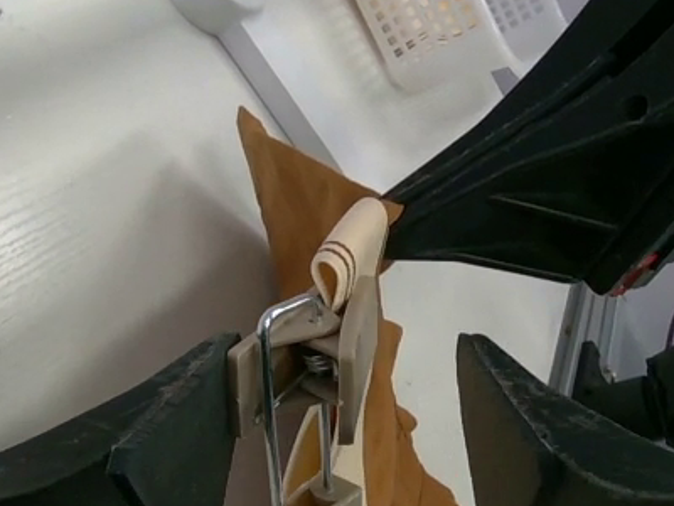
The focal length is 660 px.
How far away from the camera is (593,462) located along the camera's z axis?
0.07 metres

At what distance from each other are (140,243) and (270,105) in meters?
0.14

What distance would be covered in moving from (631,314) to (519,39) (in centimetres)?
41.6

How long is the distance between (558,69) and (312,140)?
0.731 ft

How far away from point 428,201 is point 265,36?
9.29 inches

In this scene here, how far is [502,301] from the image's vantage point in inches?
22.35

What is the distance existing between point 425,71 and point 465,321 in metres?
0.20

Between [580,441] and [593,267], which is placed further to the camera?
[593,267]

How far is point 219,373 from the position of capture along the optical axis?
129 millimetres

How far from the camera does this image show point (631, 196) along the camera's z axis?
20.0cm

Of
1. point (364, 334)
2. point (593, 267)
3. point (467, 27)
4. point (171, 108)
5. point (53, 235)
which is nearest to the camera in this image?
point (364, 334)

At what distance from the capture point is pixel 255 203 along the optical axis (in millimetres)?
356

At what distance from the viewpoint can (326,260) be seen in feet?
0.48

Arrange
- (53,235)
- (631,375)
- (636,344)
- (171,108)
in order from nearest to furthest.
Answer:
(53,235), (171,108), (631,375), (636,344)

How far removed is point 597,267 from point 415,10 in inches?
13.46

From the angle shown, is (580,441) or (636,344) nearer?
(580,441)

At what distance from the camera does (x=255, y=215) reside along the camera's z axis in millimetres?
353

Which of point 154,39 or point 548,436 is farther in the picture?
point 154,39

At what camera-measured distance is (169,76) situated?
1.111 ft

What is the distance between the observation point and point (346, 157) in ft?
1.35

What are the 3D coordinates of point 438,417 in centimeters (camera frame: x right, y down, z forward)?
(6.7, 10.8, 42.6)

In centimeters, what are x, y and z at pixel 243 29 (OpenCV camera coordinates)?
(-5.1, -12.4, 37.2)

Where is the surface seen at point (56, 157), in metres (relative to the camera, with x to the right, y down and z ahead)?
(-0.112, -0.038, 0.270)
